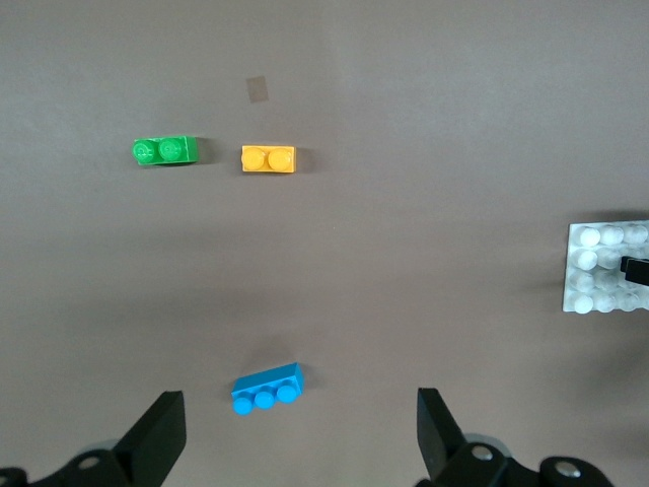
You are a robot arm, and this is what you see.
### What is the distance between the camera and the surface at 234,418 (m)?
About 0.599 m.

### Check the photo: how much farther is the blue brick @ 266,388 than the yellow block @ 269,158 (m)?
About 0.080 m.

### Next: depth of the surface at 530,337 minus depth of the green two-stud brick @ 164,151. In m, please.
About 0.114 m.

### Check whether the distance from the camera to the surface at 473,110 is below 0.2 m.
No.

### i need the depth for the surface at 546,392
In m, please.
About 0.589 m.

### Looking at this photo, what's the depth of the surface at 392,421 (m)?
About 0.600 m.

